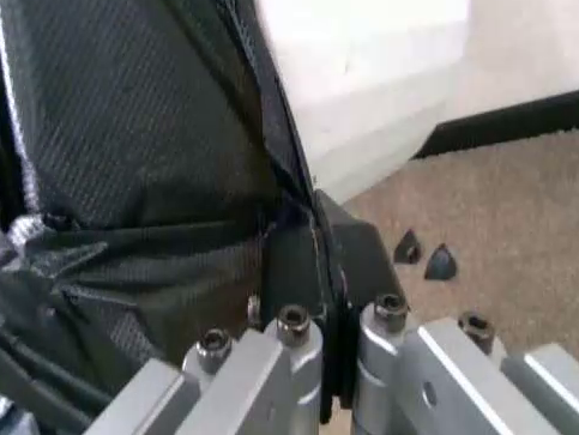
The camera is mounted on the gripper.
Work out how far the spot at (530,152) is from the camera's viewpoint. 593 millimetres
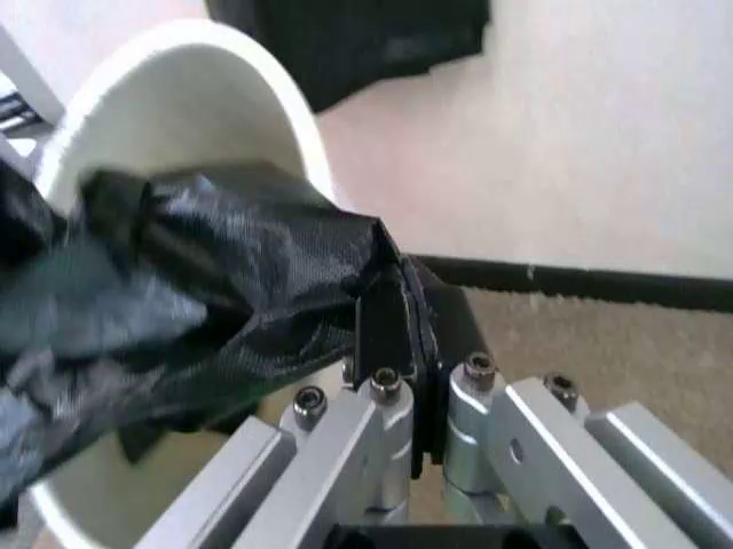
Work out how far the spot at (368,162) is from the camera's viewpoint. 546 millimetres
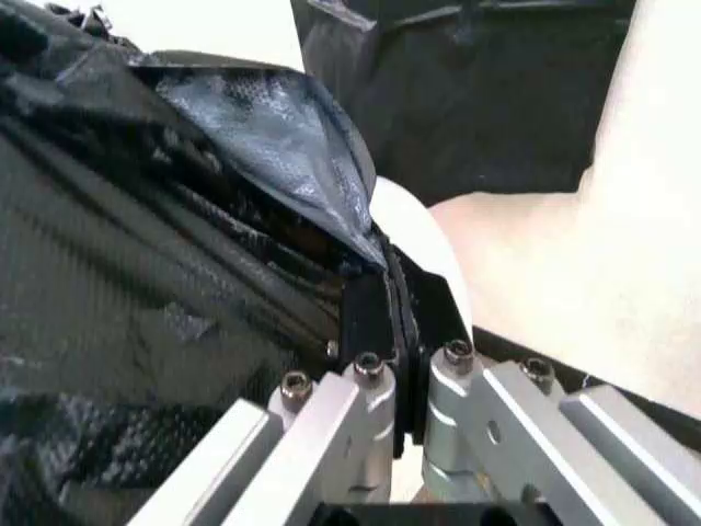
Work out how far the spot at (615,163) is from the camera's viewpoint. 330 millimetres
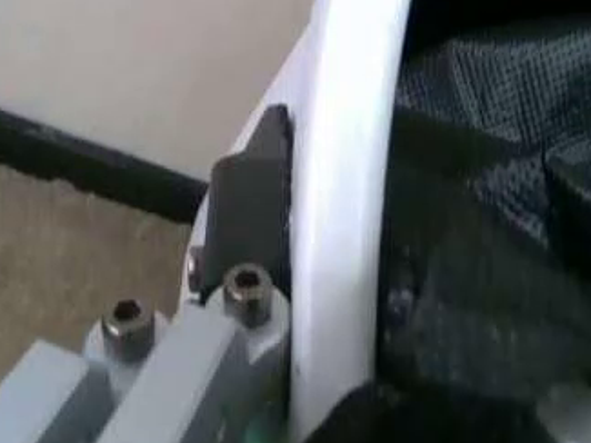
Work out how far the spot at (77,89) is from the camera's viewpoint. 481 millimetres
